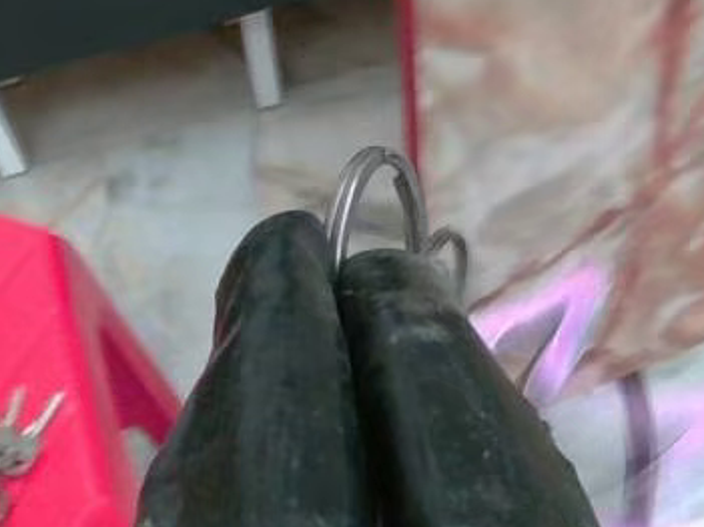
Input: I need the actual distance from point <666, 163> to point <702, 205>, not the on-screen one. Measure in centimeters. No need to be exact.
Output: It's about 6 centimeters.
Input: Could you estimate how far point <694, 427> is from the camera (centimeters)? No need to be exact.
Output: 85 centimeters or so.
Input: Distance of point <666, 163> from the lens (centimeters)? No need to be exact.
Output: Close to 47 centimeters.
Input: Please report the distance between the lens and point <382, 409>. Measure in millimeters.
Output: Around 64 millimeters.
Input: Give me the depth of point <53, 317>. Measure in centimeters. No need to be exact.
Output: Roughly 44 centimeters.
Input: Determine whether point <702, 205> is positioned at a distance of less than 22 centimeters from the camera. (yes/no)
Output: no
